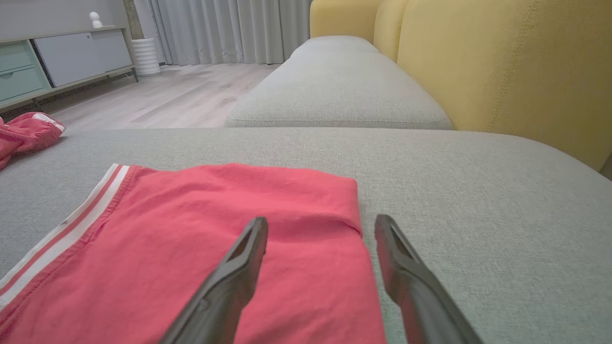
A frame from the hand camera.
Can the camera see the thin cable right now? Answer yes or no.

No

Give the pixel coordinates of the low cabinet.

x=22, y=67

Length of the straight line joining the spot at pixel x=251, y=109 and the folded garment at x=186, y=230?

21.0 inches

What's the depth to the spot at pixel x=330, y=32?

106.7 inches

